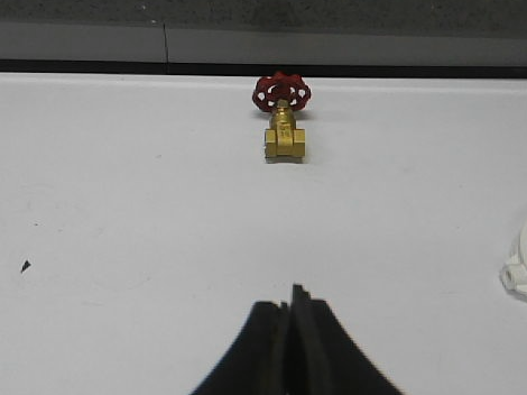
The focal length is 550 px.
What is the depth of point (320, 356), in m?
0.094
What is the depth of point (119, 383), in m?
0.335
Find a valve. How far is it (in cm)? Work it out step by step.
Position in the image: (280, 94)
Edge pixels: (279, 160), (282, 73)
Span in pixels = √((282 − 279)² + (160 − 73)²) = 87 px
True span ≈ 7.5 cm
Depth = focal length × true span ÷ span in pixels = 550 × 7.5 ÷ 87 = 47.4 cm
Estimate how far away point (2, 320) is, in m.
0.357
